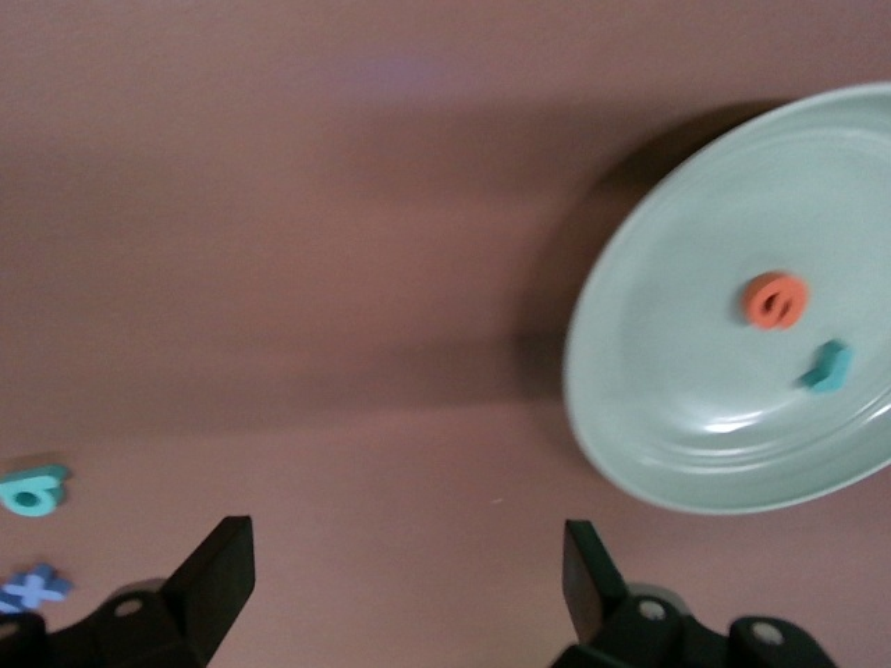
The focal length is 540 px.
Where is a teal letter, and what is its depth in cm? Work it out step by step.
Pixel: (829, 365)
Endpoints: (814, 391), (845, 345)
Apparent size = √((845 - 814)² + (391 - 345)²) = 55 px
Real size ≈ 2.6 cm
Distance from the camera = focal length · real size / apparent size = 540 · 2.6 / 55 = 25.5 cm
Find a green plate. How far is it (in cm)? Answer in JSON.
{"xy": [655, 404], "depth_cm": 26.0}
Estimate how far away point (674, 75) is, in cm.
19.7
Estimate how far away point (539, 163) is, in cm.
21.0
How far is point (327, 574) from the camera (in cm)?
31.6
